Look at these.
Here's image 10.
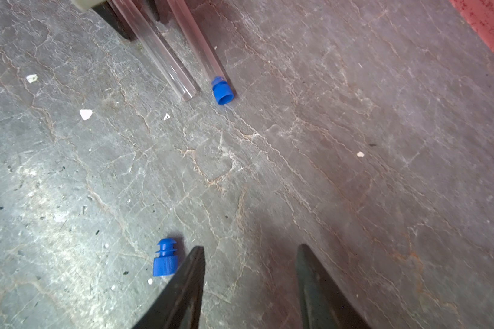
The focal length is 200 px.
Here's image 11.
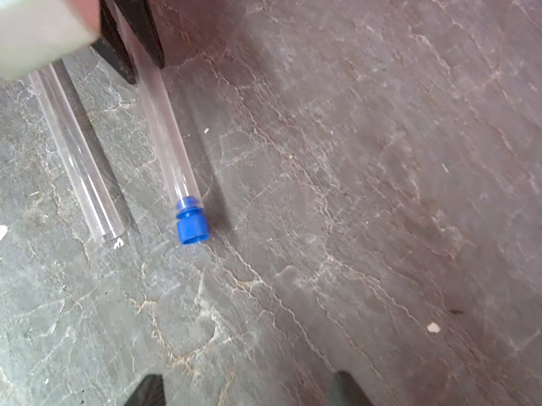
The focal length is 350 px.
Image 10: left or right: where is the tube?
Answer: left
